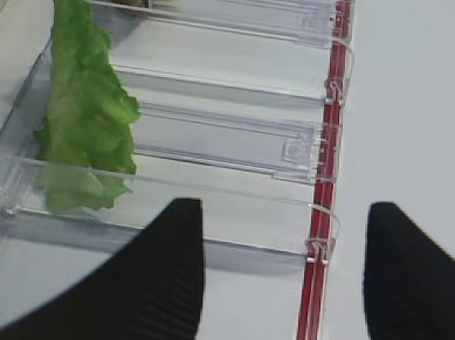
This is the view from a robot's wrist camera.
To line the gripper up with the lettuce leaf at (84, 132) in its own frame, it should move 0.096 m left and 0.040 m down.
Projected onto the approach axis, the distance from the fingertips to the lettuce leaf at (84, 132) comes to 0.142 m.
